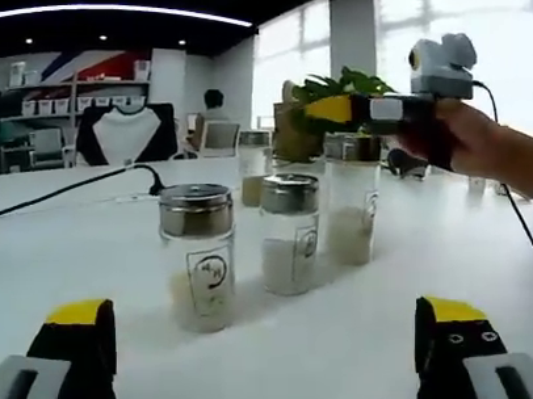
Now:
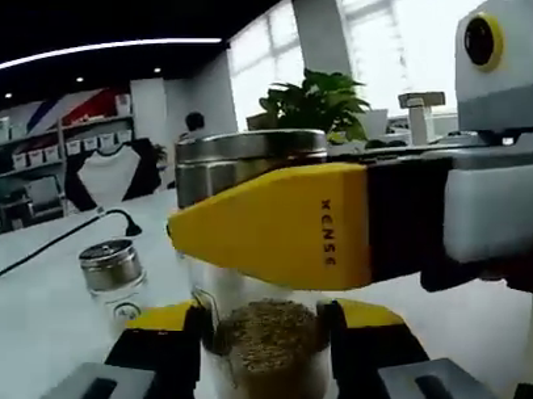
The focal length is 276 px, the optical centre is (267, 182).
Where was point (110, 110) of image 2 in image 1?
[128, 74]
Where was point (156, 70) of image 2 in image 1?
[181, 42]
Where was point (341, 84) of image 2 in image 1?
[379, 88]
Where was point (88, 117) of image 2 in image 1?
[105, 76]
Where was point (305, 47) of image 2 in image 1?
[334, 48]
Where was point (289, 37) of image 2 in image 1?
[320, 35]
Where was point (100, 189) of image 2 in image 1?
[114, 146]
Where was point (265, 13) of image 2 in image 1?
[300, 7]
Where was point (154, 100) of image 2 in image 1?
[173, 71]
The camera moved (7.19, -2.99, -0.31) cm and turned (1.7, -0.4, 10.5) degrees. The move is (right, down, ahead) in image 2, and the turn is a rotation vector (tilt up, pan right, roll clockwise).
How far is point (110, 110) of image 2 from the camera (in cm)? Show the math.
Match in image 1: (128, 74)
Lens distortion: too large to triangulate
Estimated depth ≈ 450.9 cm
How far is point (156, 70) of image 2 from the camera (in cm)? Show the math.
Match in image 1: (181, 42)
Lens distortion: too large to triangulate
Estimated depth ≈ 488.6 cm
